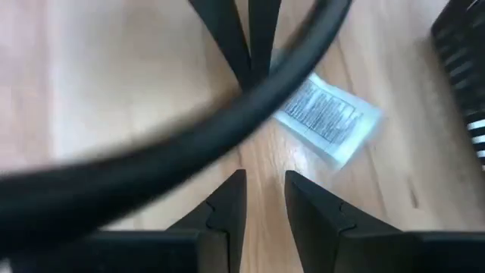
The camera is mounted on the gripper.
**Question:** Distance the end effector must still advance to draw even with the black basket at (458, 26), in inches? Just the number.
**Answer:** 1.0

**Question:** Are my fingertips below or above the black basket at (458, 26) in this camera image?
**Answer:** below

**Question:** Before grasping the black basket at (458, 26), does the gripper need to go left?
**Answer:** no

